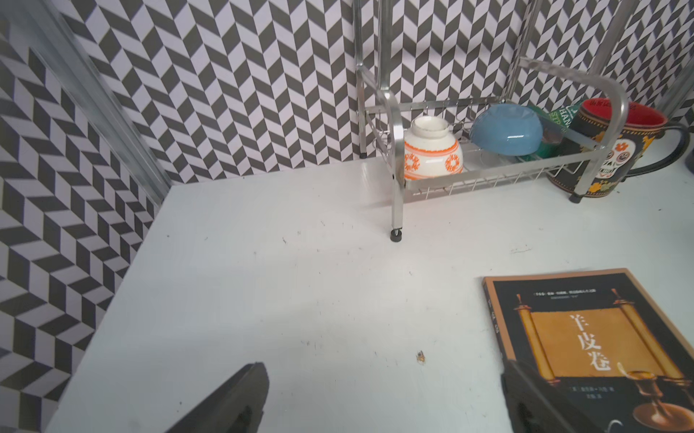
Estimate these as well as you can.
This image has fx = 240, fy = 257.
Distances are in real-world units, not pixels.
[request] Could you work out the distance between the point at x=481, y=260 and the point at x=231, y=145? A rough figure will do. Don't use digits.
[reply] forty-seven centimetres
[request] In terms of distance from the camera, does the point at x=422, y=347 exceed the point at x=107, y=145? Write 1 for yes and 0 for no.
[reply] 0
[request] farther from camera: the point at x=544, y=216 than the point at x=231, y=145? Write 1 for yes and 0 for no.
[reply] 0
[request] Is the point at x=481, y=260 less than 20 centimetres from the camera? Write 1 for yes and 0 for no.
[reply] 0
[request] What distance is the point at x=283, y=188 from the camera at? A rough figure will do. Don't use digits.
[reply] forty-four centimetres
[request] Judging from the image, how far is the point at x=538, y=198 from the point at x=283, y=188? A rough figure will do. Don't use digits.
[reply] forty-three centimetres
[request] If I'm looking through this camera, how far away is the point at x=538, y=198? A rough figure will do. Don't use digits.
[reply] thirty-nine centimetres
